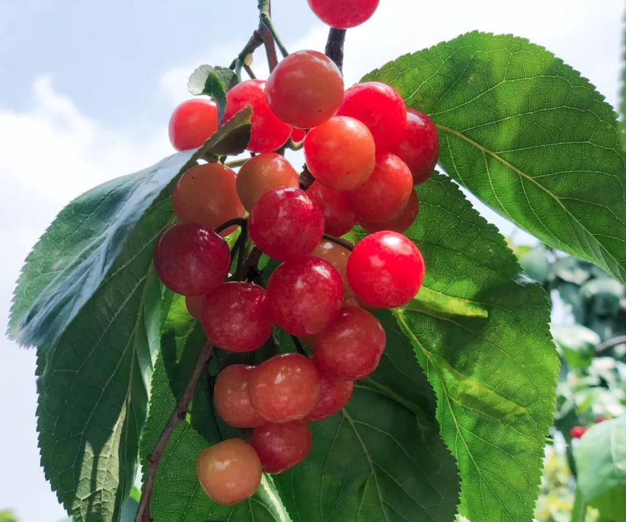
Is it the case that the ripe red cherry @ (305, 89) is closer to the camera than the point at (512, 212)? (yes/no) yes
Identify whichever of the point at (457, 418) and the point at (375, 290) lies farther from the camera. the point at (457, 418)
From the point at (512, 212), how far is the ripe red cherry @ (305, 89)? 0.087 metres
